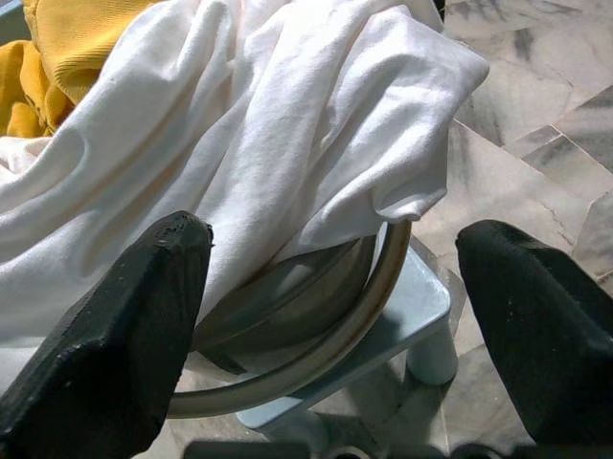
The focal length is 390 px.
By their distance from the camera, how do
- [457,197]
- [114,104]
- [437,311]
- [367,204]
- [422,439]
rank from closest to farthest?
[114,104], [367,204], [437,311], [422,439], [457,197]

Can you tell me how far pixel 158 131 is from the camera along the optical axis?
14.5cm

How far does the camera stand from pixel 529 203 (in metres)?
0.774

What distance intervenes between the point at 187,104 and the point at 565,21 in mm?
1218

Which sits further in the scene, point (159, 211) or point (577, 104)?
point (577, 104)

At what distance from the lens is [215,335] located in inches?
6.67

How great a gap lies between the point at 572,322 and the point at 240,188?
11.9 centimetres

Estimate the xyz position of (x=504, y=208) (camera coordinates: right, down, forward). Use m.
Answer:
(0.397, -0.037, 0.779)

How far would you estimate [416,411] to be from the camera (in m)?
0.633

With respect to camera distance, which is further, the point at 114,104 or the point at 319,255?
the point at 319,255

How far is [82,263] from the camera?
0.480 feet

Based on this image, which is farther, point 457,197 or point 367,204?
point 457,197

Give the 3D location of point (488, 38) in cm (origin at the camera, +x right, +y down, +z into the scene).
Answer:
(48.4, -51.3, 103.3)

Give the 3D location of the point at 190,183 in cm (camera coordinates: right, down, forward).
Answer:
(-4.8, -1.7, 15.2)

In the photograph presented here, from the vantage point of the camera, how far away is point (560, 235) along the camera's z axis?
729mm

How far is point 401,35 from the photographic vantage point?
16.6cm

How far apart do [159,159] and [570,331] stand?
13.7cm

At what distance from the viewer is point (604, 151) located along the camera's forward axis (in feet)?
2.608

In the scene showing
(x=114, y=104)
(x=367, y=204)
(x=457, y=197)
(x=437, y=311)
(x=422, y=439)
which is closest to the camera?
(x=114, y=104)

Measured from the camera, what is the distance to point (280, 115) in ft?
0.503

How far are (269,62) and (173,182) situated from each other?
0.064m

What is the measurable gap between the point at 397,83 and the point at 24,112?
0.231 m

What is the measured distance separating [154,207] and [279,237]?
5.1 centimetres
